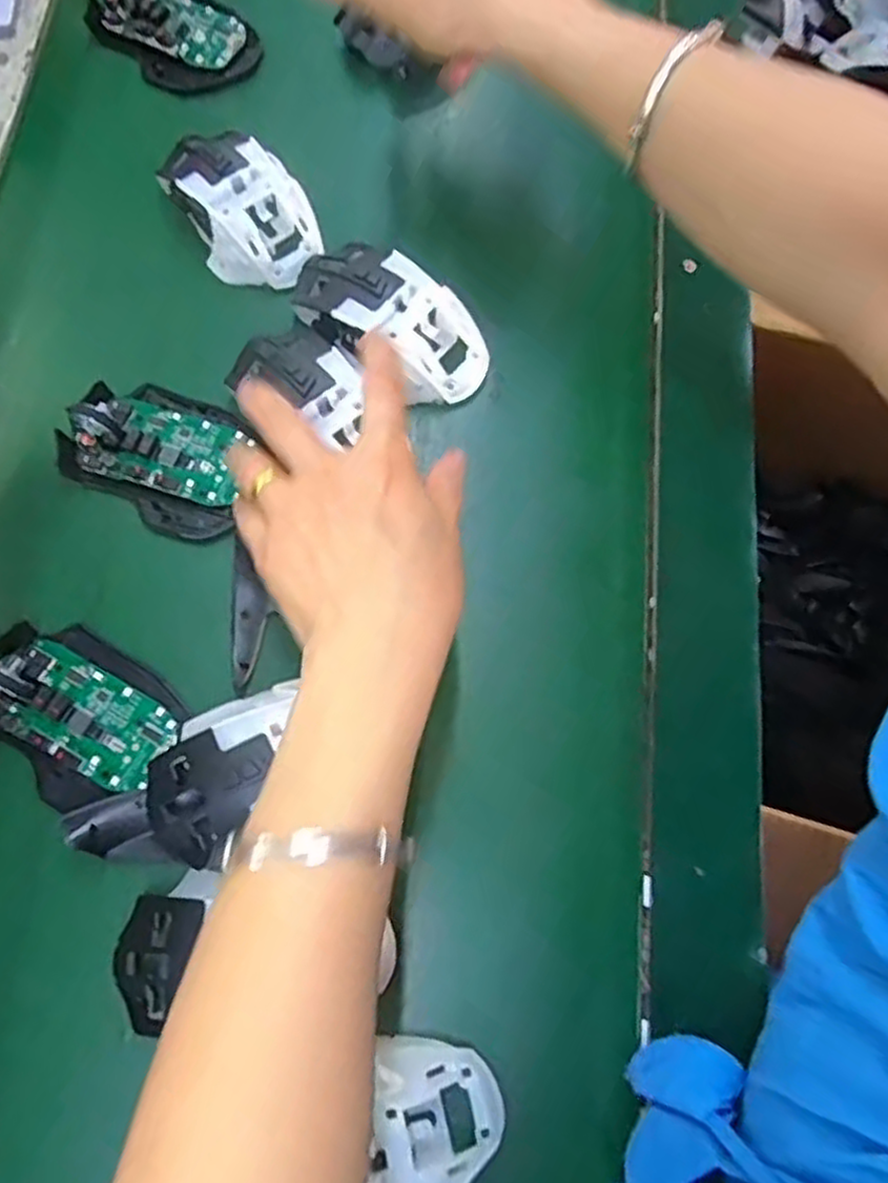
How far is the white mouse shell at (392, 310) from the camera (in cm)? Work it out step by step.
Edges: (311, 259), (481, 388)
True size ≈ 11.4 cm
Size in pixels = √((481 − 311)² + (388 − 259)²) = 213 px
Focal length ≈ 760 px
Distance from the camera = focal length × true size ÷ size in pixels = 760 × 11.4 ÷ 213 = 40.7 cm
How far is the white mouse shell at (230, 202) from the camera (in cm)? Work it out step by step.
Edges: (198, 136), (287, 290)
True size ≈ 10.2 cm
Size in pixels = √((287 − 198)² + (290 − 136)²) = 178 px
Distance from the camera = focal length × true size ÷ size in pixels = 760 × 10.2 ÷ 178 = 43.6 cm
